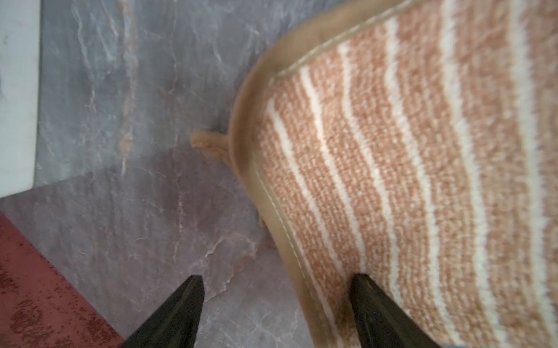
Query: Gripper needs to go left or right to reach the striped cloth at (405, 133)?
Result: Right.
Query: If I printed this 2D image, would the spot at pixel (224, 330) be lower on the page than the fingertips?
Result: Yes.
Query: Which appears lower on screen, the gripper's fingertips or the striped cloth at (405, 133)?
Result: The gripper's fingertips.
